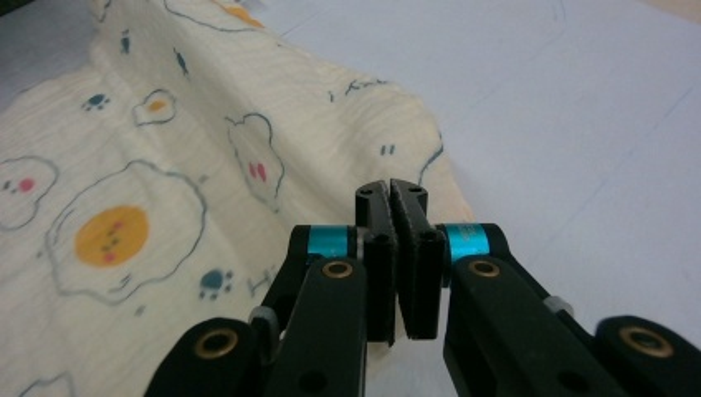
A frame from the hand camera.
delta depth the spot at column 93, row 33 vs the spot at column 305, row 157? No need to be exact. 119 millimeters.
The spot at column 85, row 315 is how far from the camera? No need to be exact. That's 162 millimeters.
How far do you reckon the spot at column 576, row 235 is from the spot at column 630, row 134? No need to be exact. The distance is about 65 millimeters.
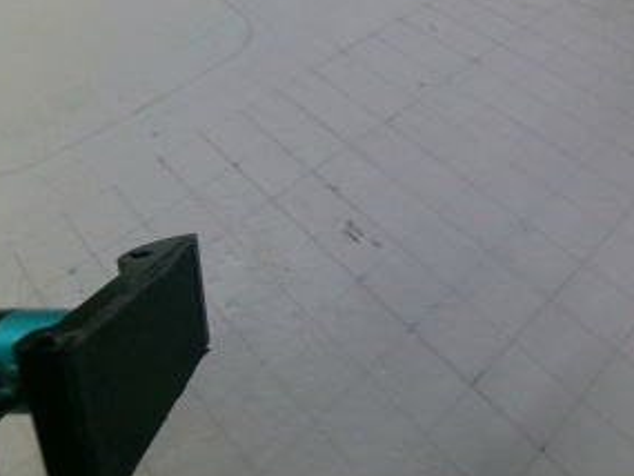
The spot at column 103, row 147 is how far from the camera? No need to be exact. That's 206 millimeters.
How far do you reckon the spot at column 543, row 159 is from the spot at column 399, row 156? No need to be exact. The distance is about 58 millimeters.
